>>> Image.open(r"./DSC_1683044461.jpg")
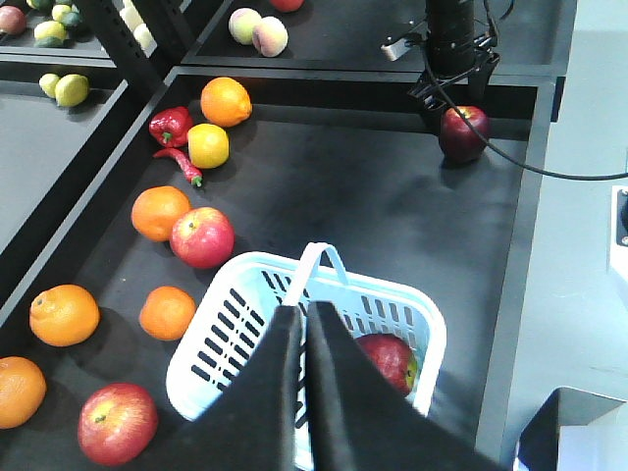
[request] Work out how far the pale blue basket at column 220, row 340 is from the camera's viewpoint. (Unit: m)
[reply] 0.584
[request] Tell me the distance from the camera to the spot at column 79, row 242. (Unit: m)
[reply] 0.857
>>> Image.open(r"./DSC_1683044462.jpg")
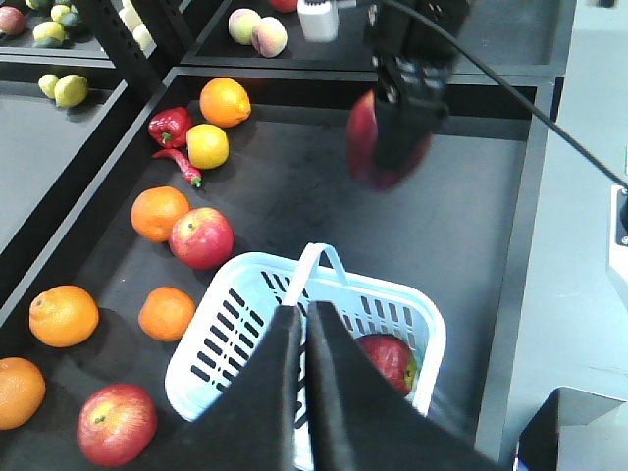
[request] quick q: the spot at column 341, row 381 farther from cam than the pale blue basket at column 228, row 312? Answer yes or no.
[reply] no
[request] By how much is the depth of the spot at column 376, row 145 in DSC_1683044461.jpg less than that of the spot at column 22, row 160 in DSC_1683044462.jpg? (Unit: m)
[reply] 0.272
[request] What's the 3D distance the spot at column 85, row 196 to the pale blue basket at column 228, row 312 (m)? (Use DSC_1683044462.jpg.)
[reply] 0.435
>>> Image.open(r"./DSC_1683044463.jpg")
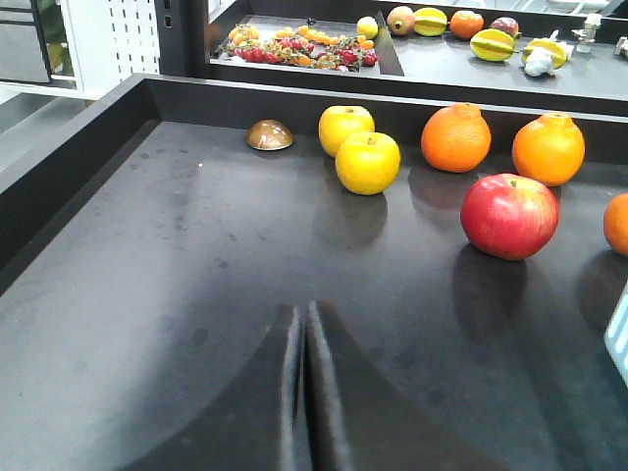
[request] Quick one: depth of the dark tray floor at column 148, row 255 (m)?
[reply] 0.498
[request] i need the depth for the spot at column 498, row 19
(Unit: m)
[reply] 1.373
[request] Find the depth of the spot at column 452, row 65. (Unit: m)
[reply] 1.226
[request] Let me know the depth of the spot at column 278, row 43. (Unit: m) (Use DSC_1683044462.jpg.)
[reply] 1.060
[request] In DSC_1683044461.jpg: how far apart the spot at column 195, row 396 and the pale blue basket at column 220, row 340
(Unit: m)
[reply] 0.072
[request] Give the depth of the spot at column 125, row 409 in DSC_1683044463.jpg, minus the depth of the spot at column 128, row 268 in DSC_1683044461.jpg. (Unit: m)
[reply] -0.493
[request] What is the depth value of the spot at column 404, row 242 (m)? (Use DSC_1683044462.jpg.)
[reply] 0.712
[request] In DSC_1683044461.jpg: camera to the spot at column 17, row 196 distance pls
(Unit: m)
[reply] 1.041
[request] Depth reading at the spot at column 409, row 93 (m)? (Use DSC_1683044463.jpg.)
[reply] 0.868
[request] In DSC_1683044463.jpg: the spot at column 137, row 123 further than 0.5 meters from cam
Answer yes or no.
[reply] yes
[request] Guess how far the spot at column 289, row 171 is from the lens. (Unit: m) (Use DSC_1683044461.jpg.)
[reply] 0.865
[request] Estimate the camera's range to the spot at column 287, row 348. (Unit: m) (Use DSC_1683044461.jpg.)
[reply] 0.093
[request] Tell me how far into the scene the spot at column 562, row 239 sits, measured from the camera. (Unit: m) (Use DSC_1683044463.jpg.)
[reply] 0.586
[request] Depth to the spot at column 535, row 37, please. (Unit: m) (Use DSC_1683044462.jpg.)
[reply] 0.890
